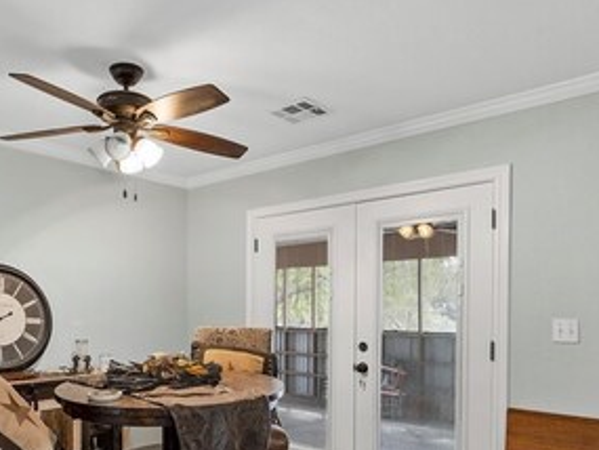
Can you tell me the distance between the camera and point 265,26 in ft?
8.21

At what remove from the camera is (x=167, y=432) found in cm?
196

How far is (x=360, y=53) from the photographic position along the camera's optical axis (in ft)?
9.26

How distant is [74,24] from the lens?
92.2 inches

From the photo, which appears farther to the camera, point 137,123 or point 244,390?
point 137,123

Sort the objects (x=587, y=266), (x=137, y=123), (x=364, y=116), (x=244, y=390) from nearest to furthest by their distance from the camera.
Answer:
1. (x=244, y=390)
2. (x=137, y=123)
3. (x=587, y=266)
4. (x=364, y=116)

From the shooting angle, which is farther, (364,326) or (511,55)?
(364,326)

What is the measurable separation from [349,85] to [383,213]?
1.00m

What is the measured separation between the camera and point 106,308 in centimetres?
419

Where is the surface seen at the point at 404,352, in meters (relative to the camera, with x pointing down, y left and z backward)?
(0.85, -0.66, -3.66)

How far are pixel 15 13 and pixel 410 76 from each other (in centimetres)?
192

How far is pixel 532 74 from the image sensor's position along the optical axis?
10.4 ft

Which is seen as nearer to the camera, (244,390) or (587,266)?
(244,390)

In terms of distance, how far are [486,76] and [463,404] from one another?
1828mm

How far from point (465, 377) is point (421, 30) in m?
1.95

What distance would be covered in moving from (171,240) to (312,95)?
6.93 feet

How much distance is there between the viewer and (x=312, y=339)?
4.11 metres

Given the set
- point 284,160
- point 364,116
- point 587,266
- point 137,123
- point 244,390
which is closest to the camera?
point 244,390

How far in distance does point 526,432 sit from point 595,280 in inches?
33.5

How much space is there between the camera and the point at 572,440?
2.89 meters

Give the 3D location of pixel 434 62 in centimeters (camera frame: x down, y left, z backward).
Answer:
(-76, -61, -296)

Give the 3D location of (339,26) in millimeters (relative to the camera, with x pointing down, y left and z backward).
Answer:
(-817, -138, -2553)

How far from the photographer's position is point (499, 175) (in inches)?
135
